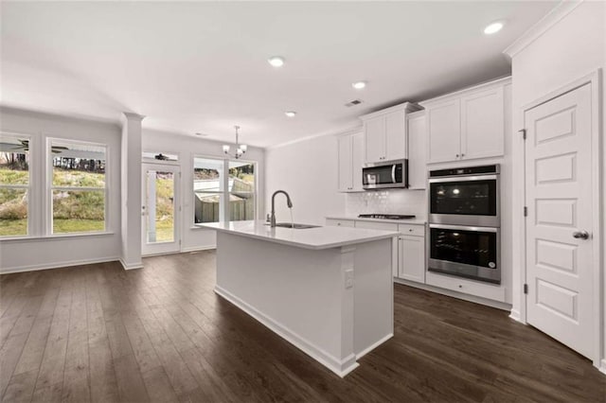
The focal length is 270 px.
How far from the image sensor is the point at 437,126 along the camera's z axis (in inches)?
135

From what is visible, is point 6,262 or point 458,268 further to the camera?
point 6,262

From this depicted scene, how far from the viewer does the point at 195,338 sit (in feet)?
7.57

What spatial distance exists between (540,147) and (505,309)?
1729mm

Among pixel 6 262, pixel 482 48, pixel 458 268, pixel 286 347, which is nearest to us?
pixel 286 347

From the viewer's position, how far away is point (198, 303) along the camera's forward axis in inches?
123

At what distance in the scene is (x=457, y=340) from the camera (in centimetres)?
226

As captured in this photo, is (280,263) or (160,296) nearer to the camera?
(280,263)

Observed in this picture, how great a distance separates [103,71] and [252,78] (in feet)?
5.42

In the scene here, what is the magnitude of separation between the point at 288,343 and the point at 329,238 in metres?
1.01

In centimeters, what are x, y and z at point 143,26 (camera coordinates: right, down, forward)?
(-134, -146, 223)

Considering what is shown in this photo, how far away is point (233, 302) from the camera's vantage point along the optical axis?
3094 millimetres

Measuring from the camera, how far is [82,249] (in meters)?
4.96

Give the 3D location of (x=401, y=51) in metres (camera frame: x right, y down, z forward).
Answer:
(0.98, -1.49, 2.64)

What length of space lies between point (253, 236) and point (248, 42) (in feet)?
5.84

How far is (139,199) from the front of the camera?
4.69 metres

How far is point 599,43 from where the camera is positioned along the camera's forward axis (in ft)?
6.26

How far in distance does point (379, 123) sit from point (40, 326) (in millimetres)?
4693

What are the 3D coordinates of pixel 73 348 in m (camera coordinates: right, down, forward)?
(-1.85, 1.19, 2.15)

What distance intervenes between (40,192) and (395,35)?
592 centimetres

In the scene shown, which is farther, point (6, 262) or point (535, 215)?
point (6, 262)

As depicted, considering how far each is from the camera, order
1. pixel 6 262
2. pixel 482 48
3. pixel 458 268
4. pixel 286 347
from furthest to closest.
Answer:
pixel 6 262
pixel 458 268
pixel 482 48
pixel 286 347

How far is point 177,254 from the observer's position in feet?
19.4
